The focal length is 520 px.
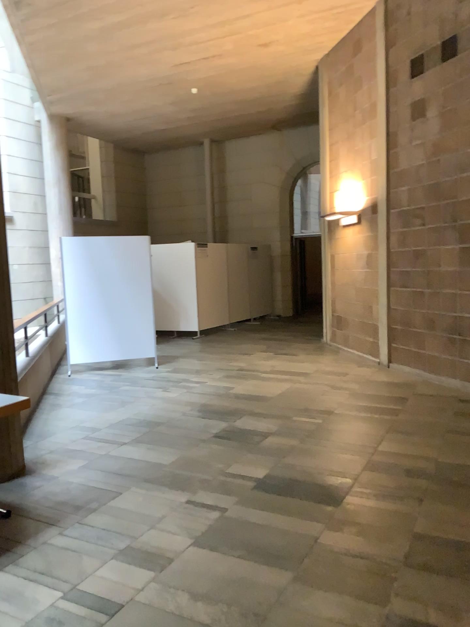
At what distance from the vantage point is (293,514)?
309 cm

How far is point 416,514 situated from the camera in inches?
120

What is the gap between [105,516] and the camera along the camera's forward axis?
313 centimetres

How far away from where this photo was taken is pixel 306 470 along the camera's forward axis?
3711 mm

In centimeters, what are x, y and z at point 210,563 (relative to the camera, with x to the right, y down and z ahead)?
(-13, 126, 261)

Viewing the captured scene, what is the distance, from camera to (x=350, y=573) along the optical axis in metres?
2.51

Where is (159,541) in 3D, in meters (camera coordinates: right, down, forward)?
(-0.42, 1.25, 2.83)

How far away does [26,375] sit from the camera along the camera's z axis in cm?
428

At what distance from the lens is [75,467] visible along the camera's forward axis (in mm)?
3859

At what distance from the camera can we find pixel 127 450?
165 inches

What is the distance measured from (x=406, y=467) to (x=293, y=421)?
128 cm

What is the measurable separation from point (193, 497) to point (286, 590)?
3.57ft

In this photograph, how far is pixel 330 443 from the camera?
4.22 m

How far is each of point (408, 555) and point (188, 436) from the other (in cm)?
226

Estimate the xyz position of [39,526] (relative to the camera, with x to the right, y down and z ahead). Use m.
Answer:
(-1.14, 1.25, 3.03)
